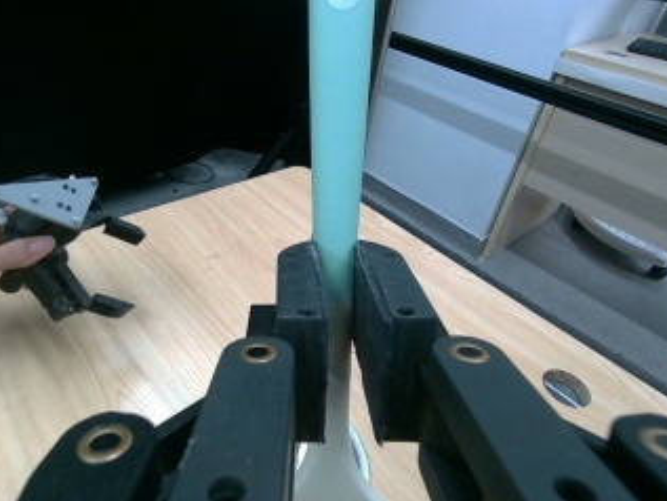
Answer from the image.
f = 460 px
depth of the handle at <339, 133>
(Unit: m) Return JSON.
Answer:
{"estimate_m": 0.09}
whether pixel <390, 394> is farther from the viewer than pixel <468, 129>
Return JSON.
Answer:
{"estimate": false}
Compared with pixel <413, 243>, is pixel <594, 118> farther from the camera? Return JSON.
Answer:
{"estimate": true}
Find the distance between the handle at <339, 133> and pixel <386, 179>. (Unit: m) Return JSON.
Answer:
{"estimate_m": 1.86}
